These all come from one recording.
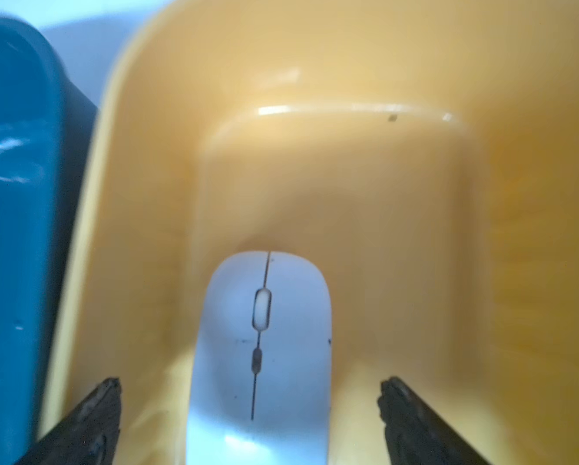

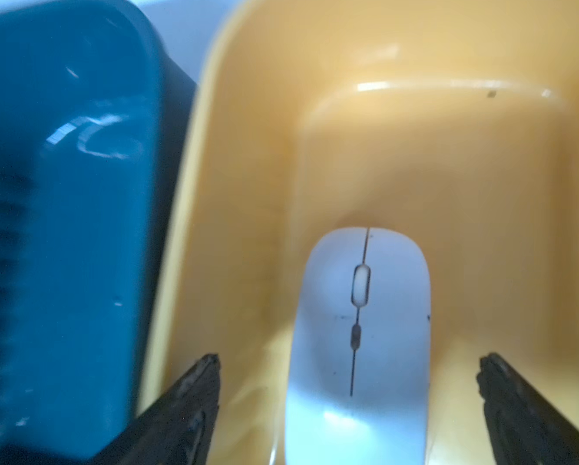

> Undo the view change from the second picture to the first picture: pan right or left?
left
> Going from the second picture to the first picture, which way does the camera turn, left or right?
right
